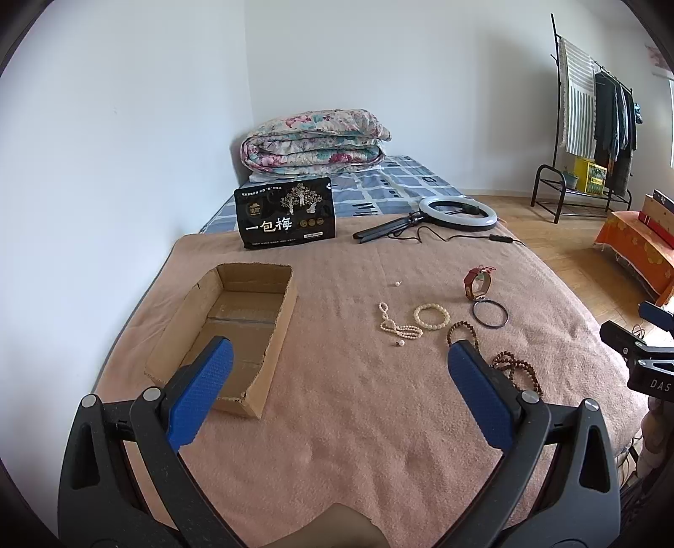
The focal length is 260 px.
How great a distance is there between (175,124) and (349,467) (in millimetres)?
940

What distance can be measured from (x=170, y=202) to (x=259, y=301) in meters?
0.470

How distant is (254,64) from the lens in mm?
1236

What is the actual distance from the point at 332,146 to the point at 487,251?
913 mm

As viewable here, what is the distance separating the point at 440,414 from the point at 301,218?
0.505 meters

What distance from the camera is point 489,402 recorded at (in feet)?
0.229

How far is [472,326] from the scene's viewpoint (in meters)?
0.373

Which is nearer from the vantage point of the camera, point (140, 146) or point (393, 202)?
point (140, 146)

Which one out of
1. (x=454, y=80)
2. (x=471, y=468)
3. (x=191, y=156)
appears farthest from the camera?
(x=454, y=80)

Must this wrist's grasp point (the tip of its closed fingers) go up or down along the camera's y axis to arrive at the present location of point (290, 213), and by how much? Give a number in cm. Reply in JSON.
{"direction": "up", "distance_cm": 16.1}

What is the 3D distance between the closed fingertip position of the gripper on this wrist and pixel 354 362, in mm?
235

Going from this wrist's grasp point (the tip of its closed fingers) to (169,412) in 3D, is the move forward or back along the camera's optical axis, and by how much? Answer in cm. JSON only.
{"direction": "back", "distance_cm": 7.1}

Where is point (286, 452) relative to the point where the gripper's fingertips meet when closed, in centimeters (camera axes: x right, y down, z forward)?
(-6.0, 17.9, 10.8)

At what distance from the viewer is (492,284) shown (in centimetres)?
45.2

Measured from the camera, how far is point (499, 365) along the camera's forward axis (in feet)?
1.004

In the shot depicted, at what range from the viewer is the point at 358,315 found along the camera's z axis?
420mm

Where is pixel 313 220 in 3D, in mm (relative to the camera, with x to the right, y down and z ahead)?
(-60, -110, 618)

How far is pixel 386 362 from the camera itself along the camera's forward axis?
1.112ft

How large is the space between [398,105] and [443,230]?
1262mm

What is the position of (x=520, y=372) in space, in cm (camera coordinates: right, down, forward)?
(26.5, 15.4, 28.7)

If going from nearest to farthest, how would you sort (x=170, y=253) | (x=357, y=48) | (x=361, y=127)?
(x=170, y=253) < (x=361, y=127) < (x=357, y=48)

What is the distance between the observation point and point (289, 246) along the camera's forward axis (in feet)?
2.065

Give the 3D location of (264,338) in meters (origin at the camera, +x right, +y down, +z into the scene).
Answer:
(-0.114, 0.112, 0.380)

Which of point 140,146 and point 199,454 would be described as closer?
point 199,454

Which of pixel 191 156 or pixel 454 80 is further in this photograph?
pixel 454 80

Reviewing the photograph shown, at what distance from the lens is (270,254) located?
1.983ft

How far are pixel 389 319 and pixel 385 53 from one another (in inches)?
67.02
